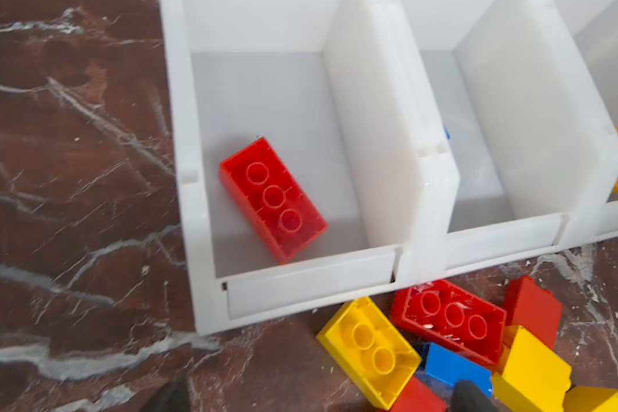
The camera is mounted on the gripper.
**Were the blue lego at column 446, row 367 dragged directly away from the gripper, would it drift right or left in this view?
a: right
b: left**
a

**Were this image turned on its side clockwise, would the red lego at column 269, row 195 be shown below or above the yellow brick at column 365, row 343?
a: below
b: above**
b

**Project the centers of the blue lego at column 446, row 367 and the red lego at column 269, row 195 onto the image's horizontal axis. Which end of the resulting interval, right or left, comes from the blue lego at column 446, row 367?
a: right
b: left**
a

